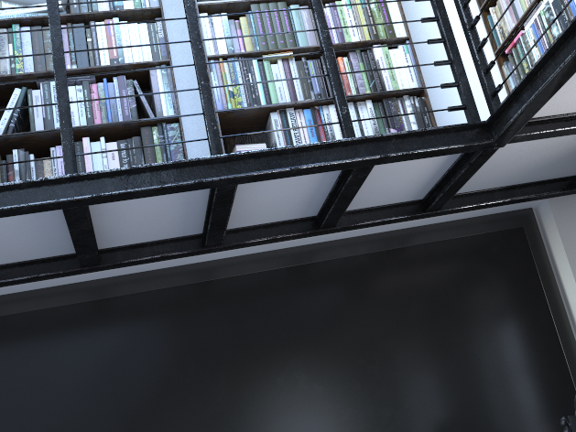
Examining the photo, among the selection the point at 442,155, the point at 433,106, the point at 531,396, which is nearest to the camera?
the point at 442,155

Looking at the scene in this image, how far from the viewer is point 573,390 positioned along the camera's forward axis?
3.94m

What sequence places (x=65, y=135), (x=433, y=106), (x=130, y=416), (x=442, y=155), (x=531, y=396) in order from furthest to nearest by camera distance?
(x=433, y=106) → (x=531, y=396) → (x=130, y=416) → (x=442, y=155) → (x=65, y=135)

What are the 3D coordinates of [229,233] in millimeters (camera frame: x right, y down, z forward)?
(-266, 79, 3767)

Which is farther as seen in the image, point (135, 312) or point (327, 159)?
point (135, 312)

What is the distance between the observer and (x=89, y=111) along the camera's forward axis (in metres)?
3.64

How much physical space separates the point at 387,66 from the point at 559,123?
1008 mm

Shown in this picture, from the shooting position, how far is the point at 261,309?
3.85 meters

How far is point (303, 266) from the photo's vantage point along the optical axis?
394cm

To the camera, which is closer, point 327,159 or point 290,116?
point 327,159

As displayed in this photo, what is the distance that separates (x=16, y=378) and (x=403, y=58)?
2280mm

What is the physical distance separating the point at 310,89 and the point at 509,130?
1.12 m

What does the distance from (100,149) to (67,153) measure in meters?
0.74

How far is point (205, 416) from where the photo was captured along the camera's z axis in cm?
366

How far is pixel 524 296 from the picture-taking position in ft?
13.3

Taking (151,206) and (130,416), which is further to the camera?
(130,416)

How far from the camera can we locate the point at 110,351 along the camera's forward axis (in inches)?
146

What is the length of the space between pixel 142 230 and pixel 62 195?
71 cm

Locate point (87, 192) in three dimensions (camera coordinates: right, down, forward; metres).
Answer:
(-0.68, -0.08, 2.83)

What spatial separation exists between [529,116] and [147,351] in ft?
6.41

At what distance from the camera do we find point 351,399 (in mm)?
3776

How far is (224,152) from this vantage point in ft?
11.9

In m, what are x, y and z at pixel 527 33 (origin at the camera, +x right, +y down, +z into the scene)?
(1.21, -0.92, 3.98)
